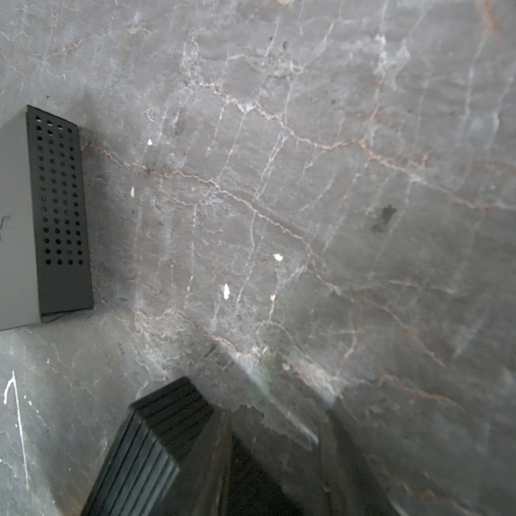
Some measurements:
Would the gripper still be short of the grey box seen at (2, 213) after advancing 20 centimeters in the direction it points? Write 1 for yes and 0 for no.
0
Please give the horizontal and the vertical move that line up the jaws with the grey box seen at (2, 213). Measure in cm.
left: 14.4 and up: 3.8
